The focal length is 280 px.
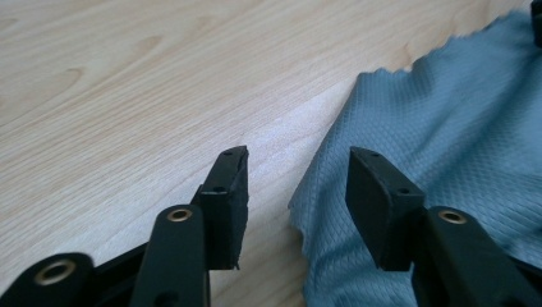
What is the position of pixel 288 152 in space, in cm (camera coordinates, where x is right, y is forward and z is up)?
(1.0, 14.4, 0.0)

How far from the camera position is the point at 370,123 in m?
0.14

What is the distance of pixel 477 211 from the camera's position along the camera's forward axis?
0.11m

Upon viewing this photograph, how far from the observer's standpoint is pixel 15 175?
0.13 m

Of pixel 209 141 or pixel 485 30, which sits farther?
pixel 485 30

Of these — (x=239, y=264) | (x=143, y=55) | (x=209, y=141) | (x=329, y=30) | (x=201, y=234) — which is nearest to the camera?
(x=201, y=234)

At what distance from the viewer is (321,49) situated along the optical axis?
7.09 inches

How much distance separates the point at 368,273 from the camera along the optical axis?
9.6 cm

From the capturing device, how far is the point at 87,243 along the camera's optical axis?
11.7 cm

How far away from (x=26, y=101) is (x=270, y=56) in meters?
0.14

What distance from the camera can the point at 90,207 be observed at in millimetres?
124

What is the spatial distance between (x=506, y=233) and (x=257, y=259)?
9.8cm

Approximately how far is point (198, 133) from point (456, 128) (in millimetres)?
139

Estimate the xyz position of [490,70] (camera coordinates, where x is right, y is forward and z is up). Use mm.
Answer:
(140, 175, 52)

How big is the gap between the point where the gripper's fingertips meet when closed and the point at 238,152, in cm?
2.8

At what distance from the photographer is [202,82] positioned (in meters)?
0.16

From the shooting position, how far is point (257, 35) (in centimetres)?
18.3

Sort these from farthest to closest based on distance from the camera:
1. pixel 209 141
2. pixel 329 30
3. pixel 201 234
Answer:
pixel 329 30 → pixel 209 141 → pixel 201 234

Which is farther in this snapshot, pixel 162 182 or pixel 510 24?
pixel 510 24

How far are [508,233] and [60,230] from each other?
0.18m

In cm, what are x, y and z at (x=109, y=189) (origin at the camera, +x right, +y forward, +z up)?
(-7.5, 12.9, -1.7)

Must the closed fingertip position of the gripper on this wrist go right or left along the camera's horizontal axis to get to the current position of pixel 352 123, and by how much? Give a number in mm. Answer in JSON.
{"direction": "right", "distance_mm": 29}

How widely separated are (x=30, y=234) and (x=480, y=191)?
19.1 cm

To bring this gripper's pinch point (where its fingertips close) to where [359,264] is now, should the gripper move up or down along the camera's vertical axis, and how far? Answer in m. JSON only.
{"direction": "down", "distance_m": 0.032}

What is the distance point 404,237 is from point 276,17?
17.1 centimetres

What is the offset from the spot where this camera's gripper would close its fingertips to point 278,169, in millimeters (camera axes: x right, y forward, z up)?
(-7, 27, -2)

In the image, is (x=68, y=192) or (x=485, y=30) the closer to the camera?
(x=68, y=192)
